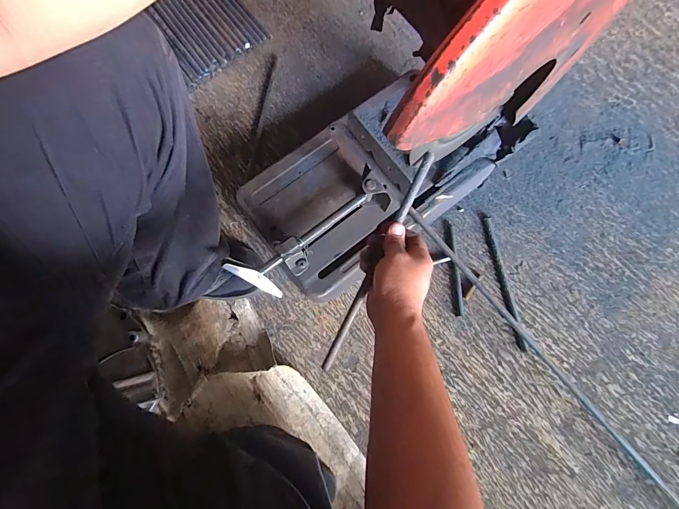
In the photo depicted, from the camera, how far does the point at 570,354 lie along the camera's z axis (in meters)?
0.656

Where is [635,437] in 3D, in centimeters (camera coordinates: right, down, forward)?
(51.2, 31.6, 61.6)

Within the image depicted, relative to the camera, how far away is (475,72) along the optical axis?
0.260m

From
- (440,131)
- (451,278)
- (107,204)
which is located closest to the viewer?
(440,131)

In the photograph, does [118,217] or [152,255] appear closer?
[118,217]

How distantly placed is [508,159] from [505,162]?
10 mm

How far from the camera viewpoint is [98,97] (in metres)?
0.294

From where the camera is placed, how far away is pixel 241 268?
551mm

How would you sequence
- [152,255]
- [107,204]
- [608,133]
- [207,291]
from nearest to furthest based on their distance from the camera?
[107,204] → [152,255] → [207,291] → [608,133]

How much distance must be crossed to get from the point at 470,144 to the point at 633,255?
399mm

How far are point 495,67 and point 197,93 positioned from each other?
67.5 cm

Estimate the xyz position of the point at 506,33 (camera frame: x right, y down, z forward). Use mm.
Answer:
(113, -150, 242)

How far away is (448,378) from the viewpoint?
65.0 cm

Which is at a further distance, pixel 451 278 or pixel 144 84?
pixel 451 278

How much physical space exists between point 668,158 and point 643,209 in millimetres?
135

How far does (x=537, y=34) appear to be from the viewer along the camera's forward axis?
10.68 inches

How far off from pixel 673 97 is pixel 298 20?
835mm

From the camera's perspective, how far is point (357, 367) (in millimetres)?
647

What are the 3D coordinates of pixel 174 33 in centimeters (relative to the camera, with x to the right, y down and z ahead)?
(-34.1, -45.6, 73.5)

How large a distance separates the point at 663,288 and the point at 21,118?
0.965 meters

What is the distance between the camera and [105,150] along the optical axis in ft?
1.047

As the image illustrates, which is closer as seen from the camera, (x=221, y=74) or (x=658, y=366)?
(x=658, y=366)

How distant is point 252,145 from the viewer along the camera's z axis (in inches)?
29.20
